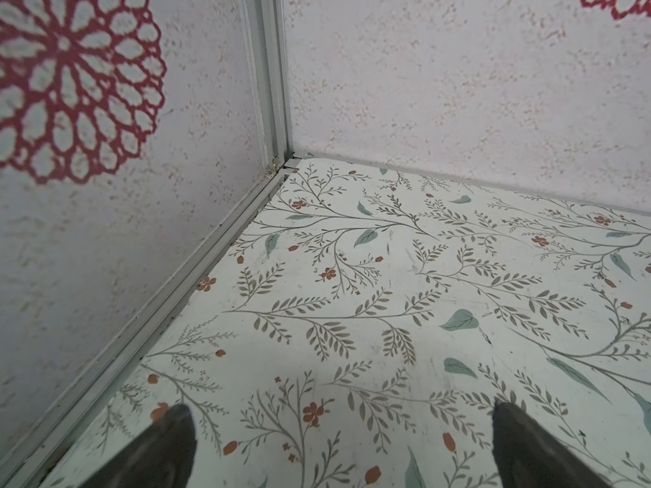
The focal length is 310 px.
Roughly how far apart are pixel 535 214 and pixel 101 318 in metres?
0.448

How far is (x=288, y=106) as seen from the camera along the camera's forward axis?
466mm

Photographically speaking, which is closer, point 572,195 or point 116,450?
point 116,450

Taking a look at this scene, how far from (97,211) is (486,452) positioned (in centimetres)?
32.5

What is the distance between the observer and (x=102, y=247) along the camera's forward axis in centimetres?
28.0

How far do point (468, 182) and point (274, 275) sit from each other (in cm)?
29.7

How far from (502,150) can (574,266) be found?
0.176 meters

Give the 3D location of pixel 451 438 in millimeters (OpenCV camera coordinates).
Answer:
(77, 112, 189)

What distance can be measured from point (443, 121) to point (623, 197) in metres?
0.247

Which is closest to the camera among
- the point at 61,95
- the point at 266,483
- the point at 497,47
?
the point at 266,483

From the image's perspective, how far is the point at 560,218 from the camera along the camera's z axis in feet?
1.107

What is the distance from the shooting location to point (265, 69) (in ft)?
1.389

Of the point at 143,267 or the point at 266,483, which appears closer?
the point at 266,483

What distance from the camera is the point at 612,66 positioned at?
0.312 meters

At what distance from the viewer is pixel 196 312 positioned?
0.868ft

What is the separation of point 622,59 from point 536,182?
0.472 ft

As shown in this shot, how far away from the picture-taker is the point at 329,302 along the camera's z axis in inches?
10.49

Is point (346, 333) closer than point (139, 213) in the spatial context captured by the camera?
Yes

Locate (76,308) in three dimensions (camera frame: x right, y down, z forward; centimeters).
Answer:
(-19.9, 4.9, 27.0)

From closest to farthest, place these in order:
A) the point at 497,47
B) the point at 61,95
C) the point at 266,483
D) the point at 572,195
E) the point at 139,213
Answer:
the point at 266,483 < the point at 61,95 < the point at 139,213 < the point at 497,47 < the point at 572,195

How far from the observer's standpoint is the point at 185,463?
0.299ft

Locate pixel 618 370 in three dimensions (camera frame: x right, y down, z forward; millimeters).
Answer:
(211, 85, 213)

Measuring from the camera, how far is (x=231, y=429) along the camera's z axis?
20.1 centimetres
